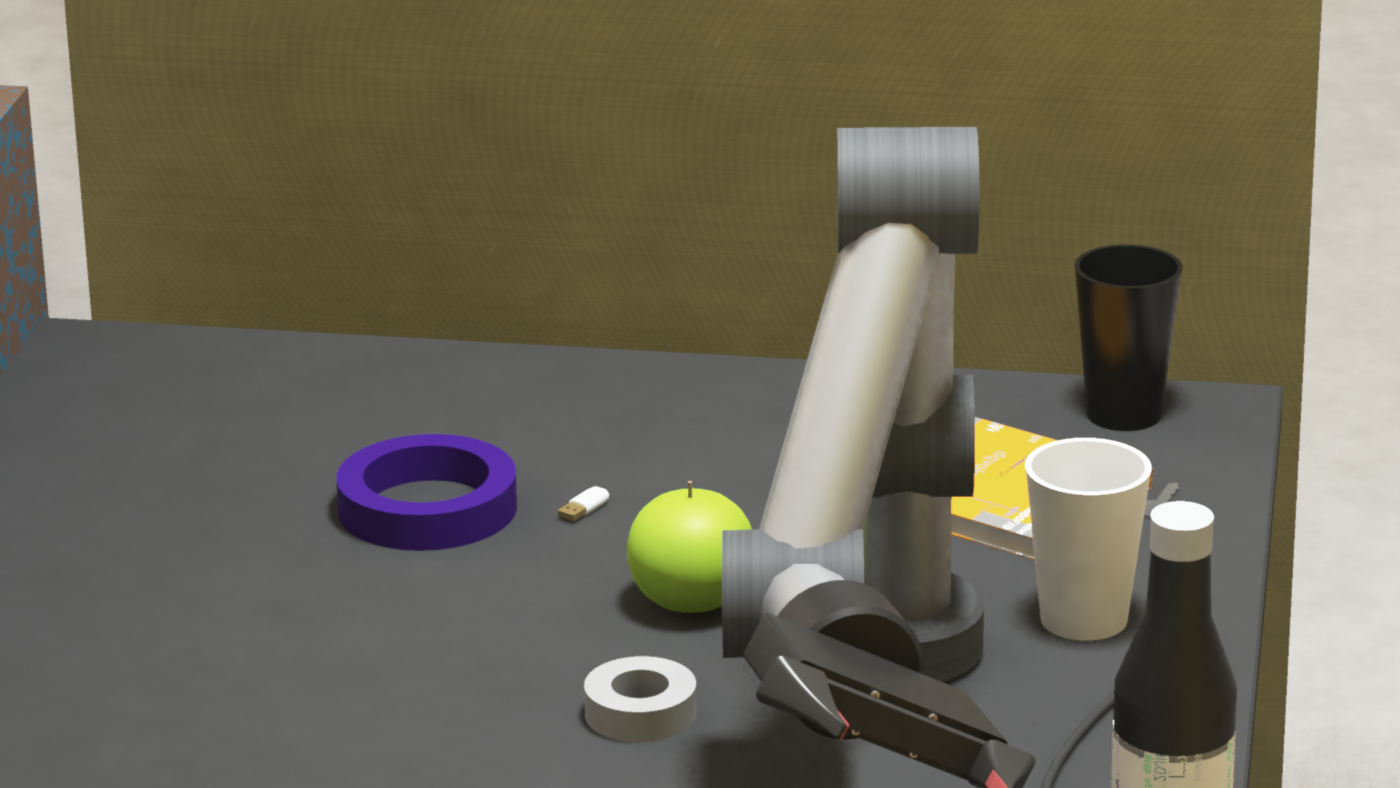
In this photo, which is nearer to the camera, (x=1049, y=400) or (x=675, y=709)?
(x=675, y=709)

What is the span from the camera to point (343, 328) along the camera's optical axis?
2.965 metres

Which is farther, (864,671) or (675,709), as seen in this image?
(675,709)

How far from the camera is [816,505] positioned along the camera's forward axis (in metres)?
2.212

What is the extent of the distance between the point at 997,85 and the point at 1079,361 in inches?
8.17

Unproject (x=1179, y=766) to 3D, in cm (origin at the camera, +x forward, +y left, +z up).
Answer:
(205.8, -23.3, -18.1)

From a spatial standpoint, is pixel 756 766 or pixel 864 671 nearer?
pixel 864 671

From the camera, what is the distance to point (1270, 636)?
9.683 ft

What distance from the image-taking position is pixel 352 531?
2.527 metres

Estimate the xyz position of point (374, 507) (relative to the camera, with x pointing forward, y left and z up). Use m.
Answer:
(2.507, 0.193, -0.067)

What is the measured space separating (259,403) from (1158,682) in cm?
82.9

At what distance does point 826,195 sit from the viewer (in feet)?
9.387

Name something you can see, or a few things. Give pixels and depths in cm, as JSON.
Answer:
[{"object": "cup", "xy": [1126, 332], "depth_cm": 260.1}]

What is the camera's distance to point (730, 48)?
2.826m

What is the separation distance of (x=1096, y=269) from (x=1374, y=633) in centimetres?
151.3

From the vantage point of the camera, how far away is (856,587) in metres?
2.148

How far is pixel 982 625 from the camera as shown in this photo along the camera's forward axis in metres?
2.369

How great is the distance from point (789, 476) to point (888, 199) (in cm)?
15.5
